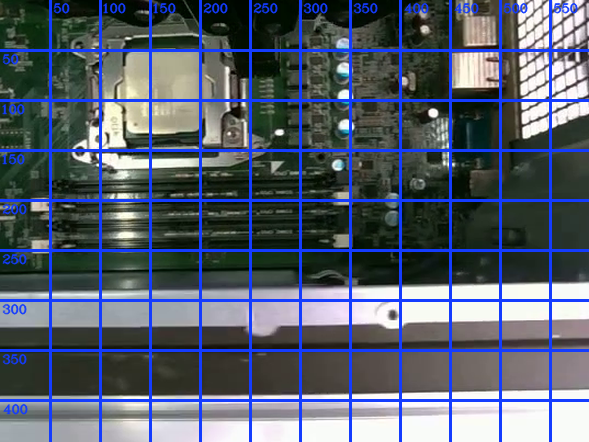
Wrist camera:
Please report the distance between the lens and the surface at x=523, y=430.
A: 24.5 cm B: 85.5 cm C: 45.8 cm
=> A
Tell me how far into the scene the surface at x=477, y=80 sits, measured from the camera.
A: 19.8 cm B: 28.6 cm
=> A
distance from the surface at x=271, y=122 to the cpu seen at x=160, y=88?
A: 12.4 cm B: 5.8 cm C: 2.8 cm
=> B
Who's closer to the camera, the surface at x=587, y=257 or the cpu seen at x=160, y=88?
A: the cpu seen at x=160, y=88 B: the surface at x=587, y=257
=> B
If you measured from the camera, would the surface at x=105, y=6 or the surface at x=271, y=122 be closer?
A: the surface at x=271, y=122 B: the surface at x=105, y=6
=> B
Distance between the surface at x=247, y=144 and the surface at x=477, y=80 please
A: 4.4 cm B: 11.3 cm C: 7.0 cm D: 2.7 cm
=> B
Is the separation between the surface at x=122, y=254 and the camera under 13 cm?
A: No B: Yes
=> A
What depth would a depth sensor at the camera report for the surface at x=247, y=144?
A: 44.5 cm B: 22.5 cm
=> B
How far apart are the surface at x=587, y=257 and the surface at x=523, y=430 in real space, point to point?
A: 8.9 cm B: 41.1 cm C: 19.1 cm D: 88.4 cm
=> C
